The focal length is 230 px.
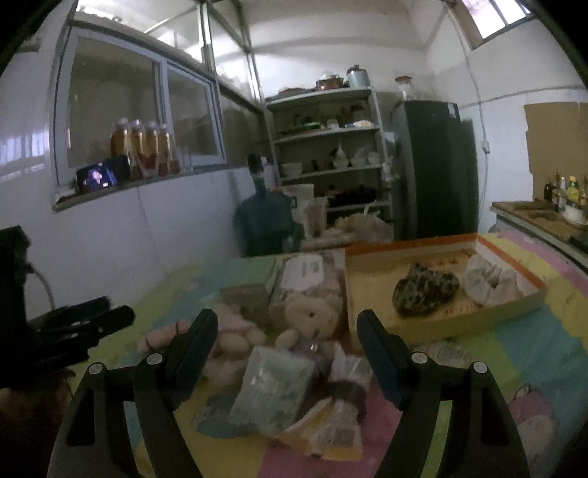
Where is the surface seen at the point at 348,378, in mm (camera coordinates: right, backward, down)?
(49, -163, 106)

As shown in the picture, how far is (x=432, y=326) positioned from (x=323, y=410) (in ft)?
0.457

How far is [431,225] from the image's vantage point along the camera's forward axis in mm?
1701

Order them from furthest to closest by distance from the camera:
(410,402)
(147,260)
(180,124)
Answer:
1. (180,124)
2. (147,260)
3. (410,402)

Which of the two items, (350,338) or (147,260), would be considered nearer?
(350,338)

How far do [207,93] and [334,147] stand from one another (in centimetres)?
132.3

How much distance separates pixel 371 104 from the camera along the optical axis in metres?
1.715

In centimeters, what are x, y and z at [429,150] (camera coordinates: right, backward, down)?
(115.2, -146.4, -82.4)

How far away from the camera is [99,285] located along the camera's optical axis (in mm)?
343

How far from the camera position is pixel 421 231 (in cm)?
174.1

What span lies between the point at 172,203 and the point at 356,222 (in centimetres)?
96.7

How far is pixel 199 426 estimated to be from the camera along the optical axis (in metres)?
0.158

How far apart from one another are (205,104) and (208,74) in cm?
20.3

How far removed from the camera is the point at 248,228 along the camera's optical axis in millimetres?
1108

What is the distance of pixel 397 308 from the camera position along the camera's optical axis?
0.267 metres

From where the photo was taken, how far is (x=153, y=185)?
1.781 ft

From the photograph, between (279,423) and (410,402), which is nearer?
(410,402)
